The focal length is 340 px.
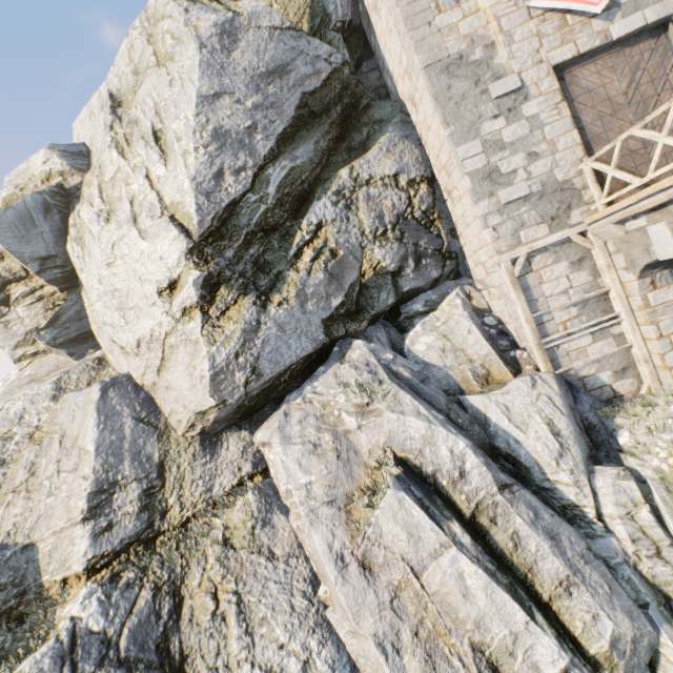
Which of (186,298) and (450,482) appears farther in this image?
(186,298)

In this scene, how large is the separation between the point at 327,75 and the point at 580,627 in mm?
14275

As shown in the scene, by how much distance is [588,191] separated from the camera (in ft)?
28.1

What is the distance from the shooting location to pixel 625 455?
7.46 m

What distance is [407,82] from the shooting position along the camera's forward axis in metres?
9.95

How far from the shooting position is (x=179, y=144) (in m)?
9.02

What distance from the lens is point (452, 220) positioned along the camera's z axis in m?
10.6

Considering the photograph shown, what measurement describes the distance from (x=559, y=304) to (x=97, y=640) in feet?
41.1

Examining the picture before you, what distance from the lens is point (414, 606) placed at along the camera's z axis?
20.8ft

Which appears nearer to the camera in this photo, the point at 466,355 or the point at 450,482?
the point at 450,482

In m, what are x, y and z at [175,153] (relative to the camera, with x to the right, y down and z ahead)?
(-4.37, -4.96, 9.10)

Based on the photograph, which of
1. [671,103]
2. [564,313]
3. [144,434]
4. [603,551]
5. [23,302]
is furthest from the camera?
[23,302]

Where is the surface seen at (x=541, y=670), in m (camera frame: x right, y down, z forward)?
(3.37, 5.50, 5.55)

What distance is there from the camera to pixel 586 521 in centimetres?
687

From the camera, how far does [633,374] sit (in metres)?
8.57

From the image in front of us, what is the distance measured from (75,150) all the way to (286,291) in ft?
39.7

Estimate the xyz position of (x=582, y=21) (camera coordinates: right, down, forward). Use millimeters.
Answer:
(6197, -7948, 8492)

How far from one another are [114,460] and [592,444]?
12053 mm

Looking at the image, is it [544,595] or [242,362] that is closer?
[544,595]

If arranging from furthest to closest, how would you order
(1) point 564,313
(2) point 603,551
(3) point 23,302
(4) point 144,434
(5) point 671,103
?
1. (3) point 23,302
2. (4) point 144,434
3. (1) point 564,313
4. (2) point 603,551
5. (5) point 671,103

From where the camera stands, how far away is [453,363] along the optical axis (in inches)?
362

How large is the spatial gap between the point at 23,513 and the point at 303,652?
816 cm

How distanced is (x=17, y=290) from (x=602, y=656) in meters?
21.3
